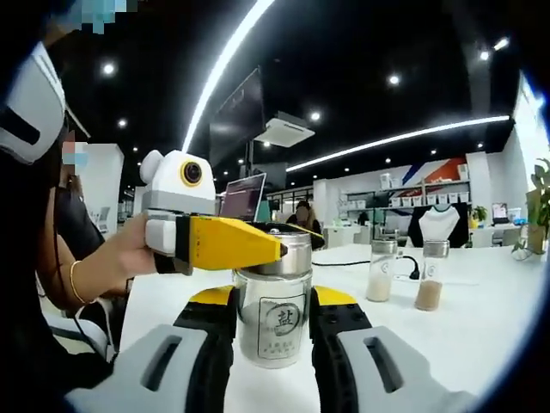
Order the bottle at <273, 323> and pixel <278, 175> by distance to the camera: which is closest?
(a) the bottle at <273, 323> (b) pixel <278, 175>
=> a
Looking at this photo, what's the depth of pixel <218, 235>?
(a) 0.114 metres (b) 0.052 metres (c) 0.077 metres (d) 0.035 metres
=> c
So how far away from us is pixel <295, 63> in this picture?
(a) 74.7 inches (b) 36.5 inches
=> a
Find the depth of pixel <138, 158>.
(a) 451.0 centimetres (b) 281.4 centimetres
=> a
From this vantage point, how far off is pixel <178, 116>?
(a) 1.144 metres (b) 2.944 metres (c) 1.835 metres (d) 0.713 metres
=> b
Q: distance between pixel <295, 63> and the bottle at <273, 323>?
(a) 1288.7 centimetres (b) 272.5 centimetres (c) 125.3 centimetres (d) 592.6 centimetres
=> b
